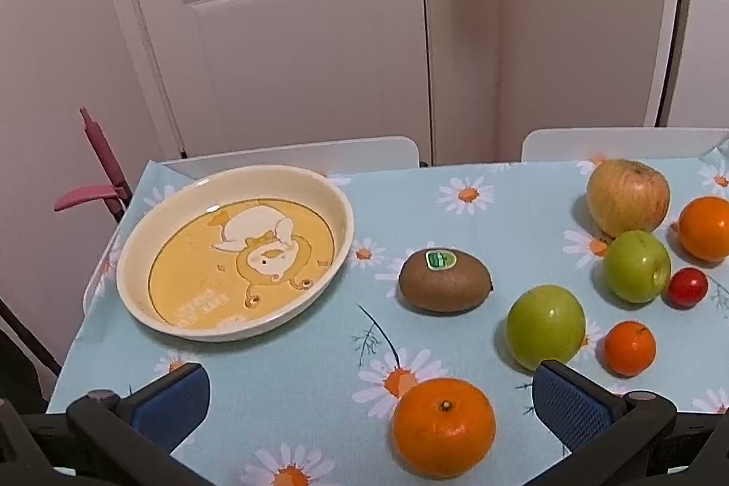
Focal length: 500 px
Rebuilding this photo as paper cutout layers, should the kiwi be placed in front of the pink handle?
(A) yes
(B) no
A
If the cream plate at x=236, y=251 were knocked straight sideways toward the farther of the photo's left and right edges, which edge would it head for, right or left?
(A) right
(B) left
A
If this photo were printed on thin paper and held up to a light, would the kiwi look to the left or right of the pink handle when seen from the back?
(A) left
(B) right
A
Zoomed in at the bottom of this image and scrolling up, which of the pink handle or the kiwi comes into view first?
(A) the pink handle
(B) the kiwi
B
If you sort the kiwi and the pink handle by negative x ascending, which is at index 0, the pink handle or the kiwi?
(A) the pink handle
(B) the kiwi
B
